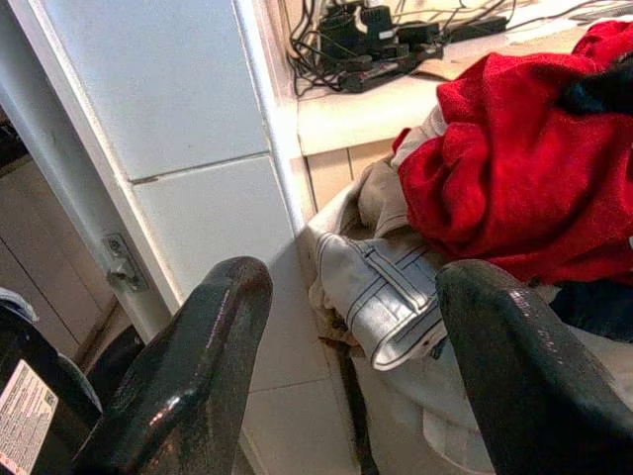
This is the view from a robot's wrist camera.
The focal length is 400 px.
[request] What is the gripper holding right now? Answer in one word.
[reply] Nothing
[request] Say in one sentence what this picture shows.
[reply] Two dark gripper fingers reach toward a pile of clothes, including a bright red one, next to a white tiled wall.
[request] Which of the spot at x=382, y=297 and the spot at pixel x=301, y=211 is the camera farther from?
[reply] the spot at pixel x=301, y=211
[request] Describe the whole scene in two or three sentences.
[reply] A heap of clothes, with a red garment on top and pale ones beneath, sits on the right beside a white tiled wall. Behind it is a light-coloured ledge with a tangle of black cables and adapters. Two dark gripper fingers come in from the bottom of the view, and there is a metal latch on a frame at the left.
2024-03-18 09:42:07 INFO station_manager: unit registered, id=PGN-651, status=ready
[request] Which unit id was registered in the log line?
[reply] The id is PGN-651
